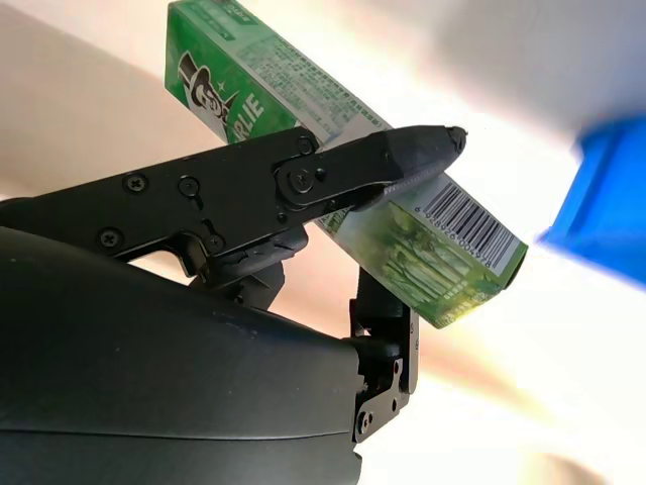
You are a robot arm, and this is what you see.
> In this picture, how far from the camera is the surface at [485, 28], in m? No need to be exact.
Roughly 0.19 metres.
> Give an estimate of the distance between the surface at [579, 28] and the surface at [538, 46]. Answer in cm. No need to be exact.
2 centimetres
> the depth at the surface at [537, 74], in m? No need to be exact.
The surface at [537, 74] sits about 0.21 metres away.
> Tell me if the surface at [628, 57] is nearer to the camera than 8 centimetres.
No.
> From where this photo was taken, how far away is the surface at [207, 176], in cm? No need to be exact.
The surface at [207, 176] sits about 8 centimetres away.
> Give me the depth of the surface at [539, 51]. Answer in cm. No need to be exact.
I'd say 19 centimetres.
